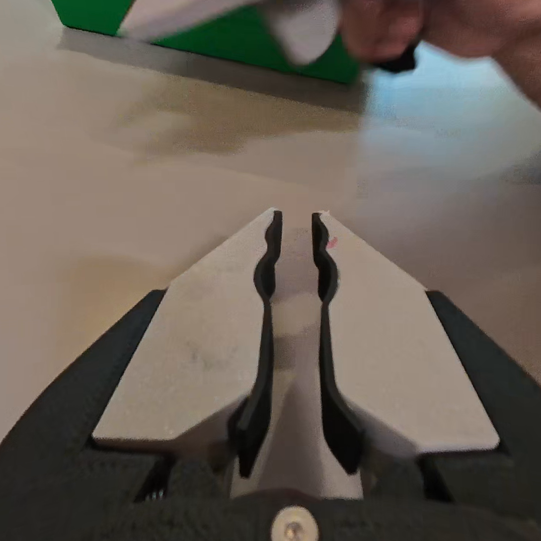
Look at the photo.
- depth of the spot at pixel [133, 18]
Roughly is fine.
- 5 in
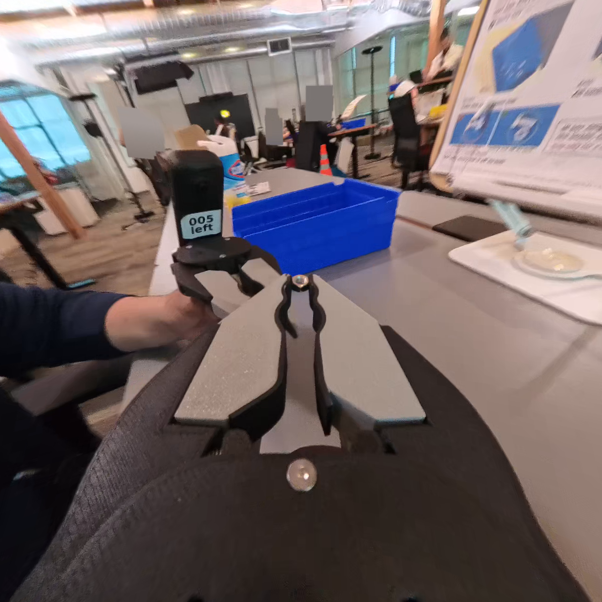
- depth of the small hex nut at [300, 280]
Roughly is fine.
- 5 in
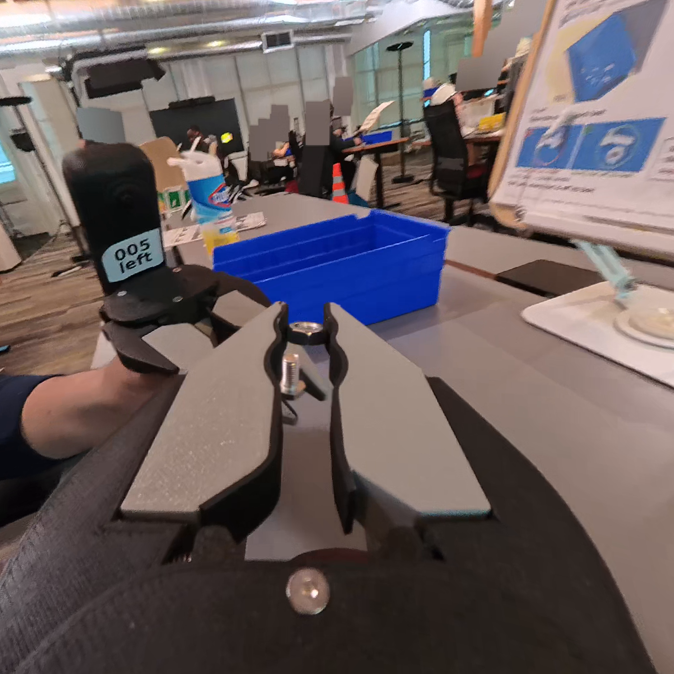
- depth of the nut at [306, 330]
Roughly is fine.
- 5 in
